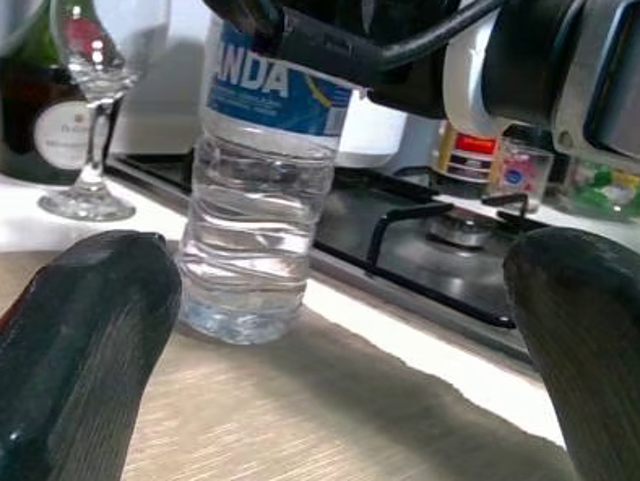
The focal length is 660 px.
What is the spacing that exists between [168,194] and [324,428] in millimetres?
288

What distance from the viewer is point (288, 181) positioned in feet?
0.847

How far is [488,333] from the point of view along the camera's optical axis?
33.2cm

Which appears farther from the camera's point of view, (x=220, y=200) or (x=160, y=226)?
(x=160, y=226)

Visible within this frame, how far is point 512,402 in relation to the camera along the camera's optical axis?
0.281 metres

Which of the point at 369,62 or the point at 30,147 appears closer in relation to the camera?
the point at 369,62

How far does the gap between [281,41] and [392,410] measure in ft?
0.476

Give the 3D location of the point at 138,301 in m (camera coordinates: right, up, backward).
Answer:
(-0.023, -0.008, -0.082)

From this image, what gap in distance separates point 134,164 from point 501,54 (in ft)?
1.248

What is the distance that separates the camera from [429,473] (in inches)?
8.55

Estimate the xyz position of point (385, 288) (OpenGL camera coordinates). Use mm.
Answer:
(35, -26, -367)

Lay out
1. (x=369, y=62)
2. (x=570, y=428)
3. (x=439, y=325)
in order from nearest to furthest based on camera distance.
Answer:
1. (x=570, y=428)
2. (x=369, y=62)
3. (x=439, y=325)

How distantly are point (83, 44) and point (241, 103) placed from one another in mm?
206

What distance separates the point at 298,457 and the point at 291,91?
126mm

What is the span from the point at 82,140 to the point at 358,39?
1.043 ft

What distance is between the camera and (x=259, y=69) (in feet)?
0.786

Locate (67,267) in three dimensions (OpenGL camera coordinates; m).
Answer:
(-0.030, -0.003, -0.076)

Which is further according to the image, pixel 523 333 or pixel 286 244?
pixel 286 244

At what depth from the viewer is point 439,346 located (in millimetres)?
320

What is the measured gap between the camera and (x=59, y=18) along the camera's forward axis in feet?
1.317

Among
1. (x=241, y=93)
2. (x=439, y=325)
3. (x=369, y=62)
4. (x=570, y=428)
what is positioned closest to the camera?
(x=570, y=428)

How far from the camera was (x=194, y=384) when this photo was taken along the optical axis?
0.789 feet

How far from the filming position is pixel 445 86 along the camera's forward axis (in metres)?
0.212
